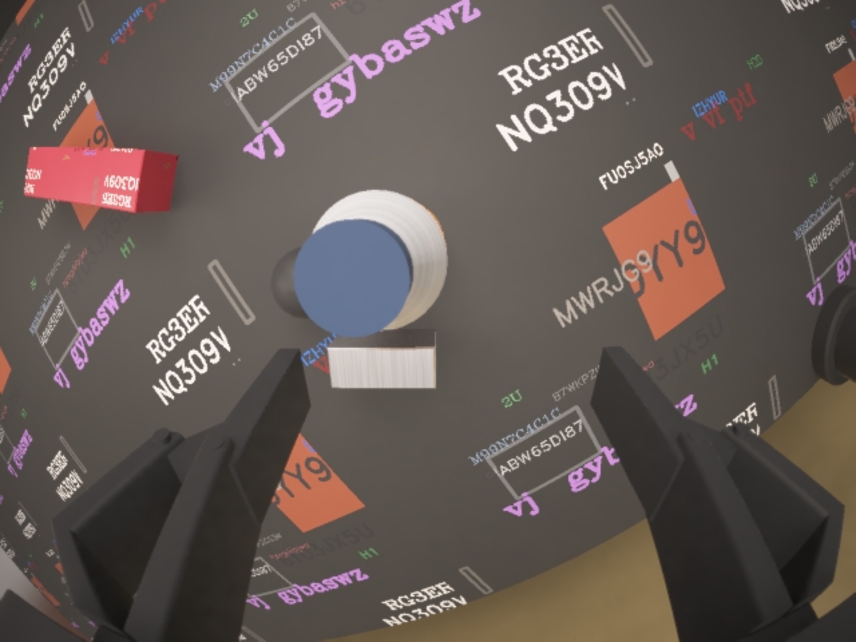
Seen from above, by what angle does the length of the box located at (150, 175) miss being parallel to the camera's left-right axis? 13 deg
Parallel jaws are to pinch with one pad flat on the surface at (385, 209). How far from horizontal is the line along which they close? 25 deg
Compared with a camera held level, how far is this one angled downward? 75 deg
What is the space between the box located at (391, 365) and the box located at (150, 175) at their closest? 14.4 centimetres
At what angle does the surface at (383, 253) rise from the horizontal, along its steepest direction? 0 deg
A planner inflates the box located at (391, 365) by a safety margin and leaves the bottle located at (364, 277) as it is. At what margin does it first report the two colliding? 2.5 centimetres
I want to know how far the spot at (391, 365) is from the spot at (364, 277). 11.0 centimetres
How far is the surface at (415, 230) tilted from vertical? 25 deg
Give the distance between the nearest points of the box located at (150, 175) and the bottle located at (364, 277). 13.4 centimetres
